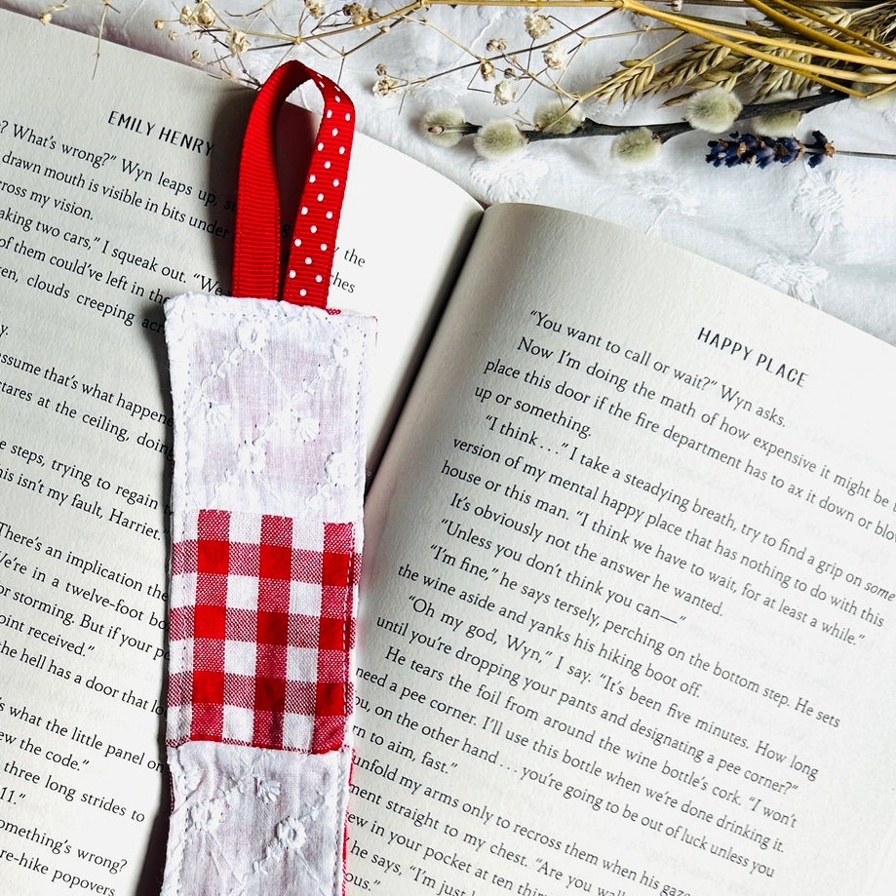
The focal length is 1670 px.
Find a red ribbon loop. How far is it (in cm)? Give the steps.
Position in the image: (314, 203)
Opposite edges: (278, 298), (307, 67)
Size in pixels = sqrt((307 - 278)^2 + (298 - 67)^2) = 233 px
Real size: about 4.7 cm
Depth = focal length * real size / size in pixels = 1670 * 4.7 / 233 = 33.7 cm
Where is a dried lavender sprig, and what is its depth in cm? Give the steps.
Position in the image: (770, 149)
Opposite edges: (705, 153), (835, 147)
Size in pixels = sqrt((835 - 705)^2 + (153 - 147)^2) = 130 px
Real size: about 2.8 cm
Depth = focal length * real size / size in pixels = 1670 * 2.8 / 130 = 36.0 cm
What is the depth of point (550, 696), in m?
0.336
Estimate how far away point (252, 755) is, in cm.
33.9
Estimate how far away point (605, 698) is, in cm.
33.6
